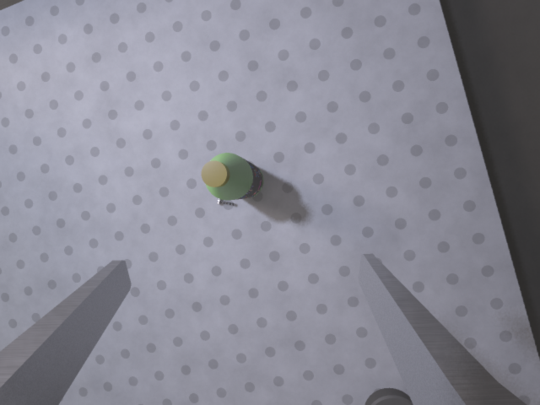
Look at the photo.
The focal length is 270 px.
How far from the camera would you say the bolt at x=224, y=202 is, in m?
0.485
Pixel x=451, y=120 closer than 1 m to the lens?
yes
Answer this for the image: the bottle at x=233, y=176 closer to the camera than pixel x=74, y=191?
yes
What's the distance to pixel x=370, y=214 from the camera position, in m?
0.465
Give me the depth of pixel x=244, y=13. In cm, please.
47.6
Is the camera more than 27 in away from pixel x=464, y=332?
no
